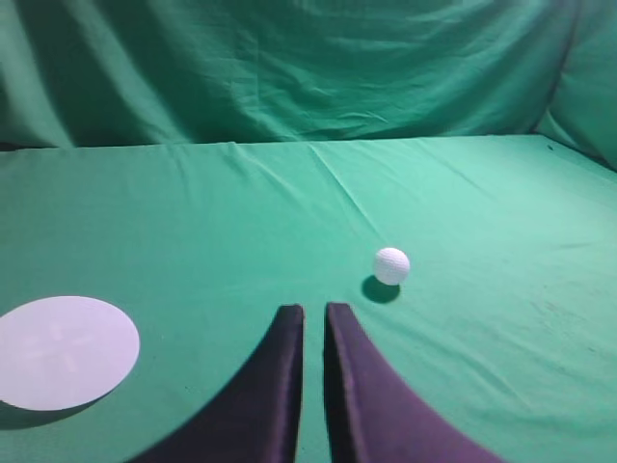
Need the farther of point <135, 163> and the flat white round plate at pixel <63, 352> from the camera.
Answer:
Point <135, 163>.
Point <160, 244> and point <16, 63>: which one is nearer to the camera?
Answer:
Point <160, 244>.
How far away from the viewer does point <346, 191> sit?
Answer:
68.3 cm.
